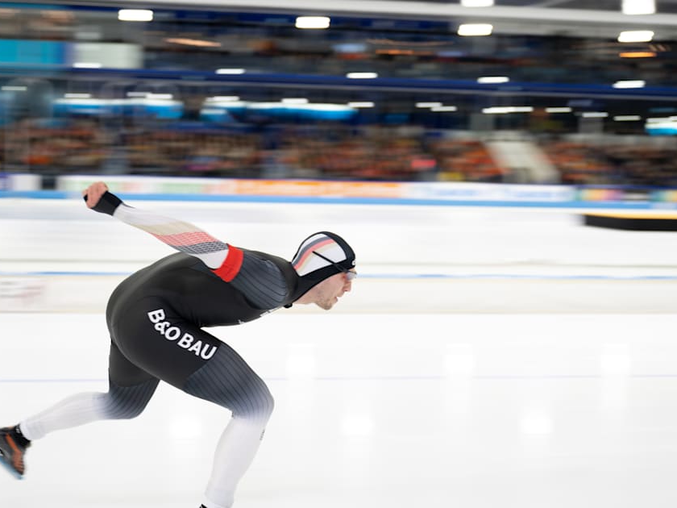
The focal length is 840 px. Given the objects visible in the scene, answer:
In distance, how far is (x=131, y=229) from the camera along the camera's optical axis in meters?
9.19

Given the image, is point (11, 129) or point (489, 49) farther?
point (489, 49)

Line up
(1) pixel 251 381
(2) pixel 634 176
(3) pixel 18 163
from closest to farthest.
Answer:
(1) pixel 251 381, (3) pixel 18 163, (2) pixel 634 176

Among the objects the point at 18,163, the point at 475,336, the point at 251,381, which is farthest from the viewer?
the point at 18,163

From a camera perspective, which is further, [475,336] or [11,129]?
[11,129]

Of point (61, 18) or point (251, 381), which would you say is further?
point (61, 18)

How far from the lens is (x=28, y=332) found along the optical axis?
468 cm

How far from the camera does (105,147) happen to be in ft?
57.9

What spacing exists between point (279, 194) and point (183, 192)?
2.00 meters

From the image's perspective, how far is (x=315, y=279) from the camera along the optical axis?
2.02 meters

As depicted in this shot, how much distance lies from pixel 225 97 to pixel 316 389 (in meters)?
17.2

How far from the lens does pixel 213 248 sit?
1.89 m

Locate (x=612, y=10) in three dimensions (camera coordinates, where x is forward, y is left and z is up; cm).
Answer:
(1983, -652, 581)

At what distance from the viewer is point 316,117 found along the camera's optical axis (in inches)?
798

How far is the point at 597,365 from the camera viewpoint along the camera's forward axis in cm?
420

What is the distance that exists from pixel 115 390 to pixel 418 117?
1909 cm

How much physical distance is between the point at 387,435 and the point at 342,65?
61.0 ft

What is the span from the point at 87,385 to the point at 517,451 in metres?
1.90

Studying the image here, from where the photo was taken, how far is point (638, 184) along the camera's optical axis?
1984 centimetres

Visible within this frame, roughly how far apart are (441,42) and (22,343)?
1807 centimetres

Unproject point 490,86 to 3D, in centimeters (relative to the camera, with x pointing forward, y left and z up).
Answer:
(2124, -386, 425)

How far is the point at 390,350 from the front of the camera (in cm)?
447

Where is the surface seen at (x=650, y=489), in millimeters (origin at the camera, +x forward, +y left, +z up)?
(2452, -918, -692)
